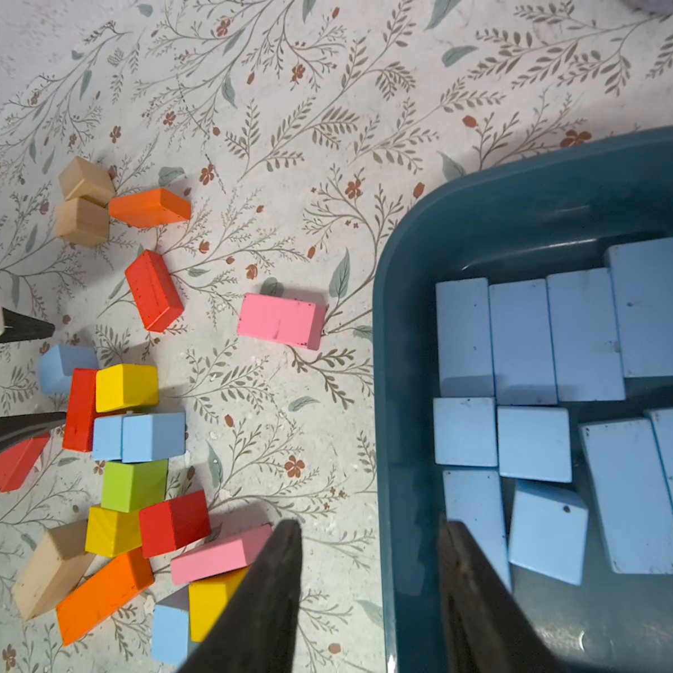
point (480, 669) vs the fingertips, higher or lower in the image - Lower.
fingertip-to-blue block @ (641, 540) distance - 14 centimetres.
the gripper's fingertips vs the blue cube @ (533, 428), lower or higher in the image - Lower.
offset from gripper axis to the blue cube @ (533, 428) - 7 centimetres right / 3 centimetres down.
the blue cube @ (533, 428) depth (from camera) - 17 centimetres.
